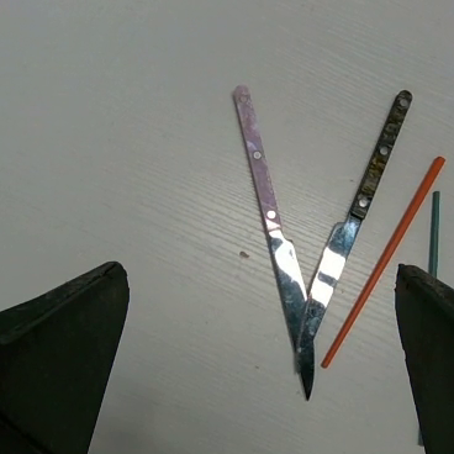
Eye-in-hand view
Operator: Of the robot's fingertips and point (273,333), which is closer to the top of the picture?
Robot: the robot's fingertips
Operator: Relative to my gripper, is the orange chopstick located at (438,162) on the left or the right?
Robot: right
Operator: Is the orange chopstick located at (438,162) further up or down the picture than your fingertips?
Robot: up
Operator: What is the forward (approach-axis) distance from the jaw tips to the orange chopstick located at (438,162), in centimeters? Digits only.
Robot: 20.1
